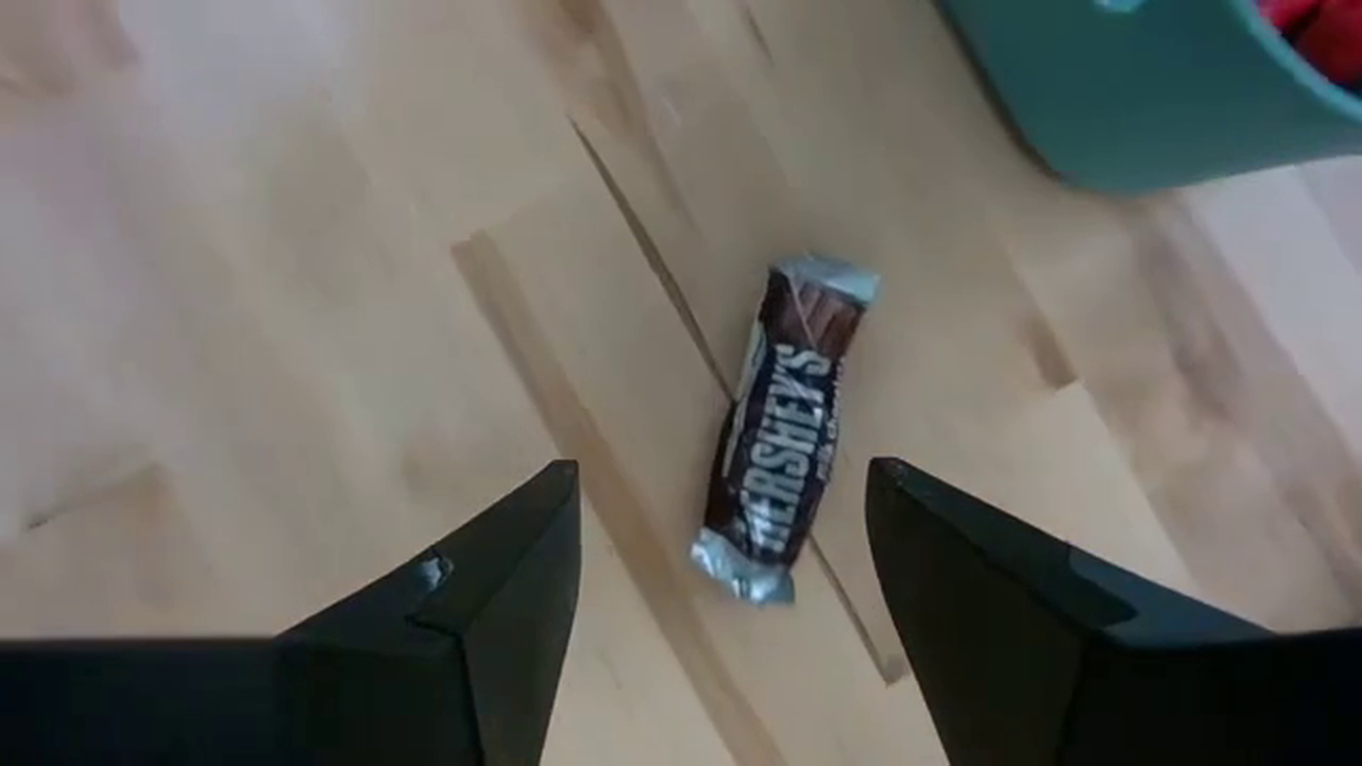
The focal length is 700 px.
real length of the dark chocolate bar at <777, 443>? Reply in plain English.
0.087 meters end to end.
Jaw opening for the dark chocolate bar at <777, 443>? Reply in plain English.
I'd estimate 0.026 meters.
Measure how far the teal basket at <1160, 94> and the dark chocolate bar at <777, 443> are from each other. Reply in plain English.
About 0.106 meters apart.
